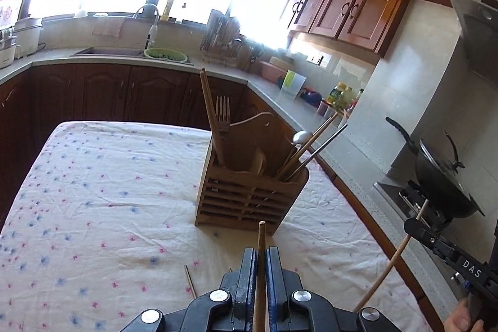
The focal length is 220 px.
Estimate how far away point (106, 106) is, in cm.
101.1
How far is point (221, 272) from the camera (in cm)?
30.0
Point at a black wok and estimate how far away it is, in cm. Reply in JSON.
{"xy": [435, 173], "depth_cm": 51.4}
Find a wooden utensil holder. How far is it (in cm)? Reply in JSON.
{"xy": [233, 197], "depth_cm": 32.3}
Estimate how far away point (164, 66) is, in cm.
100.9
